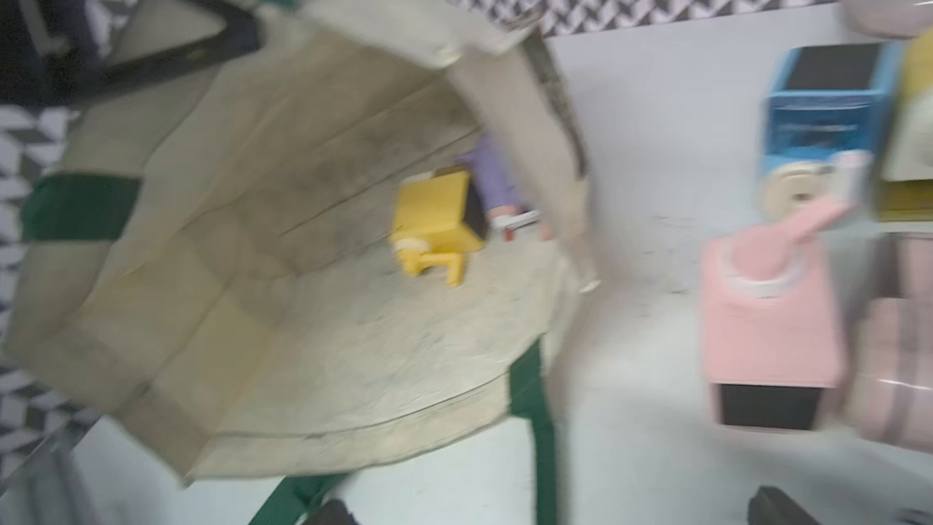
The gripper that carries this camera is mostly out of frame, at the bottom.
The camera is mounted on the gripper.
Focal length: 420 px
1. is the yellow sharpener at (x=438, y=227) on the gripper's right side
No.
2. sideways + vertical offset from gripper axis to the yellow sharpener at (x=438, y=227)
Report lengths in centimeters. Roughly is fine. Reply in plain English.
Aligning the claw with the yellow sharpener at (x=438, y=227) in the gripper's own frame takes 6 centimeters left and 3 centimeters down.
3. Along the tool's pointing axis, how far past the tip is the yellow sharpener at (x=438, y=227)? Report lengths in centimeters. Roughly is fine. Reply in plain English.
For the fingertips to be even with the yellow sharpener at (x=438, y=227), the arm must advance 24 centimeters.
